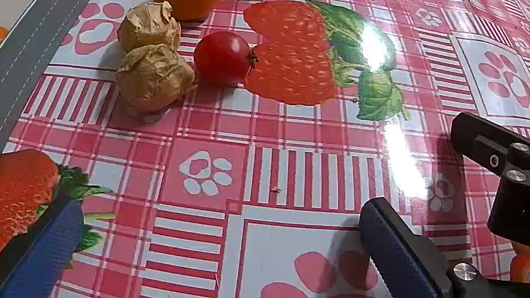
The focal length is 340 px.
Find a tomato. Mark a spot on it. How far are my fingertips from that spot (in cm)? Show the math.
Where the fingertips would meet: pixel (220, 191), depth ≈ 13.1 cm
Tomato: pixel (222, 59), depth ≈ 13.6 cm
Forward = object depth - fingertip depth = 13.6 - 13.1 = 0.5 cm
Right of the fingertips ≈ 0.1 cm
Down from the fingertips ≈ -5.3 cm
Distance = sqrt(forward^2 + right^2 + down^2) = sqrt(0.5^2 + 0.1^2 + (-5.3)^2) = 5.3 cm
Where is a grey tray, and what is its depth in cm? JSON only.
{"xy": [43, 35], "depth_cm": 14.6}
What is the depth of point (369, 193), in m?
0.118
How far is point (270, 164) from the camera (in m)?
0.126
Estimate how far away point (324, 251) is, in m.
0.106
